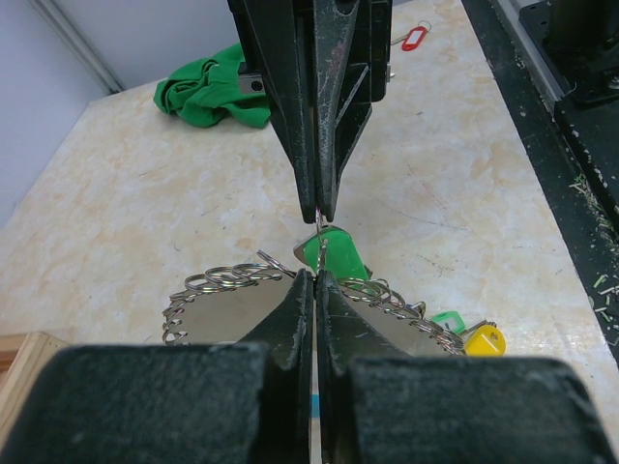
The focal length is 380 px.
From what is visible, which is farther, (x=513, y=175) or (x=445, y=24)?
(x=445, y=24)

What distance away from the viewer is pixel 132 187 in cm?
51.9

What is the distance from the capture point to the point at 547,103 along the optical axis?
1.252 feet

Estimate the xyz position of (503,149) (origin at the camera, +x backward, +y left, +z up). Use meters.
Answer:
(-0.353, -0.178, 0.078)

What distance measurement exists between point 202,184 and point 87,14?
50.1 cm

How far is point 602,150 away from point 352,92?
10.67 inches

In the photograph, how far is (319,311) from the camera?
103 mm

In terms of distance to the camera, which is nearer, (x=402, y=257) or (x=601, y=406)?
(x=601, y=406)

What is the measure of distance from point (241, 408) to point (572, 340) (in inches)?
10.97

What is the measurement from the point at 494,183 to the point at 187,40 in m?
0.652

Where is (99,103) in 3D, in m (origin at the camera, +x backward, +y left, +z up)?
(-0.741, 0.426, 0.255)

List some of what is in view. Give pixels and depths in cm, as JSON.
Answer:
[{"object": "red-tagged key", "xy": [414, 37], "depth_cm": 51.6}]

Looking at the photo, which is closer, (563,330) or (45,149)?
(563,330)

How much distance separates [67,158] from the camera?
0.642m

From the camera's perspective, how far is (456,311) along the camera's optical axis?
0.906 feet

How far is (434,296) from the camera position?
28.9 cm

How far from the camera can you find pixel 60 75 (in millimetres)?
705

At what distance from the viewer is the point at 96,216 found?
1.653 ft
